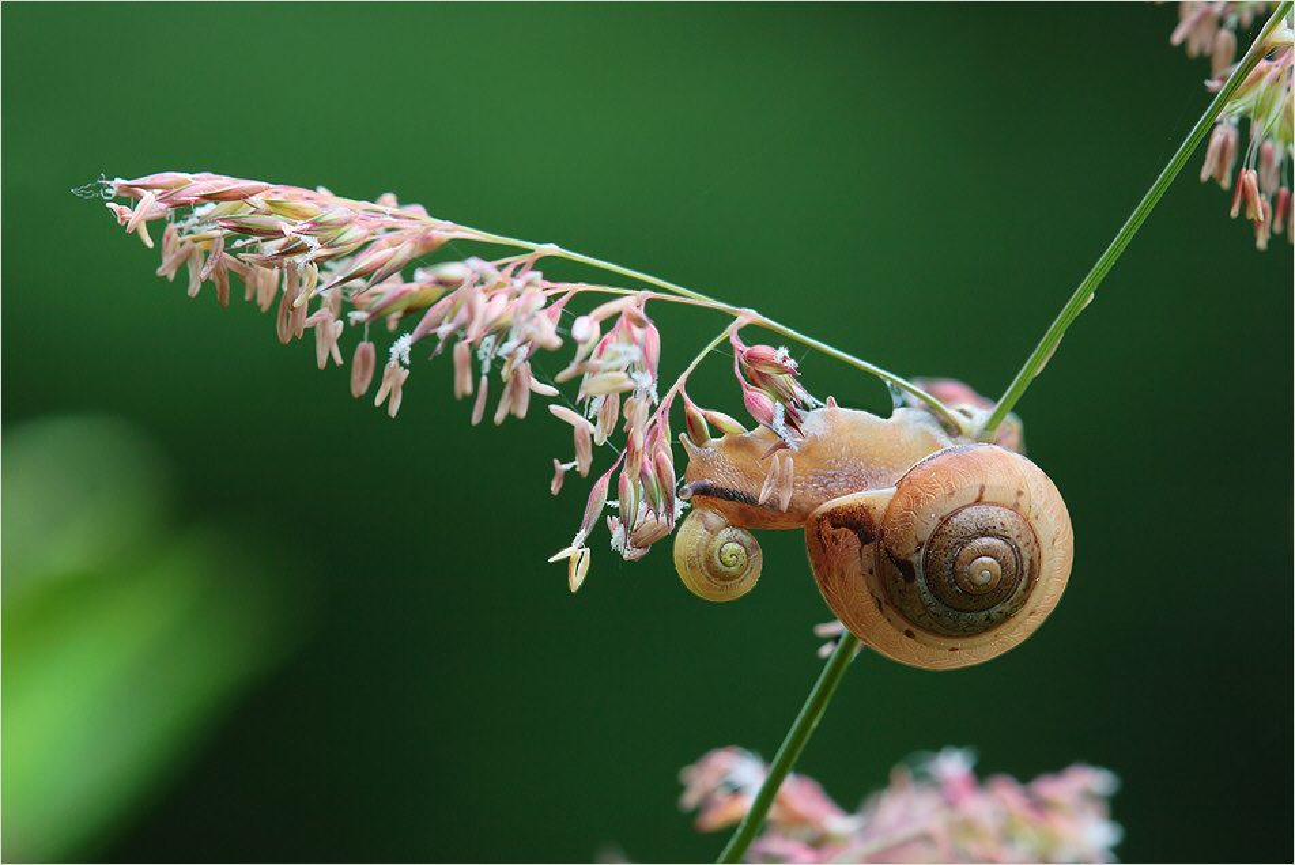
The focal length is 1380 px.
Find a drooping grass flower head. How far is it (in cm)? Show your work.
Position in the image: (471, 324)
Edge pixels: (101, 182), (792, 444)
Apparent size = √((792 − 101)² + (444 − 182)²) = 739 px
Actual size ≈ 4.5 cm
Depth = focal length × actual size / apparent size = 1380 × 4.5 / 739 = 8.4 cm
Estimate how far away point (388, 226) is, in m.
0.09
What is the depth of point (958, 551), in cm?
8.8
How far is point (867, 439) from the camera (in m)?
0.10
